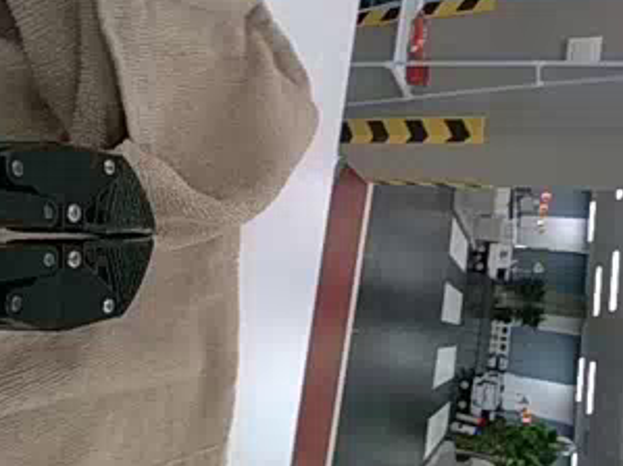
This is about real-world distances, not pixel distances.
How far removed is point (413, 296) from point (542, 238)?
8.843 metres

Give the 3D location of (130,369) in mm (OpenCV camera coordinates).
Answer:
(-111, 84, 275)

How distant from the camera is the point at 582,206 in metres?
11.624

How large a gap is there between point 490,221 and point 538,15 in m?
6.738

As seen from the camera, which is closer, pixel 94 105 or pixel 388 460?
pixel 94 105

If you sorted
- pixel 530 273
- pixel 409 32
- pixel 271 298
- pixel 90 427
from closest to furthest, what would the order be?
pixel 90 427
pixel 271 298
pixel 409 32
pixel 530 273

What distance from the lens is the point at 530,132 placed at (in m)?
1.934

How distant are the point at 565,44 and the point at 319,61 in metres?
1.900

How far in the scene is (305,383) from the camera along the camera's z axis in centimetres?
249.1

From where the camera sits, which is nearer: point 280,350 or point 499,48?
point 280,350

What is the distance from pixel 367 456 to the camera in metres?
3.692

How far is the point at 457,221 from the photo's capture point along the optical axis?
690.1 cm

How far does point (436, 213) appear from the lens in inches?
213.37

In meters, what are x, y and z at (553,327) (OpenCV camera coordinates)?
(6.485, 2.550, 12.172)

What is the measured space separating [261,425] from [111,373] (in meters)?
0.242

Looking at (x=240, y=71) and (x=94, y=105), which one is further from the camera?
(x=240, y=71)

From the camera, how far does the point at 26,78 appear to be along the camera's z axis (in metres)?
0.220

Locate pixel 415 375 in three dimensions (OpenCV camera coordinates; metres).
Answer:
(1.176, 1.616, 5.123)

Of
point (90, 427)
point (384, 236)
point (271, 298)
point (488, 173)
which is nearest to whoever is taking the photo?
point (90, 427)

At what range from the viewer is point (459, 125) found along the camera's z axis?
2.072 m

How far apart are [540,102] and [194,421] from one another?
203.3cm

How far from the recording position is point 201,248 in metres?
0.340

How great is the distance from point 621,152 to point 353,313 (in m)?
1.809
